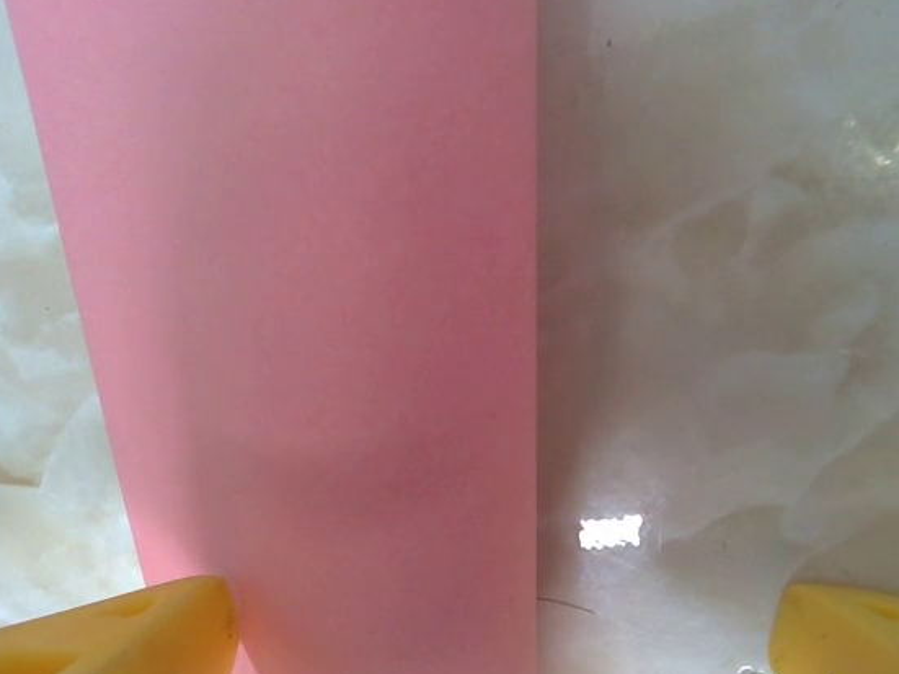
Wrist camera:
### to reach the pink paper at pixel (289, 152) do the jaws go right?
no

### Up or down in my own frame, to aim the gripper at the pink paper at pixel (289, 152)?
Up.

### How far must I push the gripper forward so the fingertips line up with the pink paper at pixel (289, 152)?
0.9 in.

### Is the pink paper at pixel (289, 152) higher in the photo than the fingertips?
Yes.

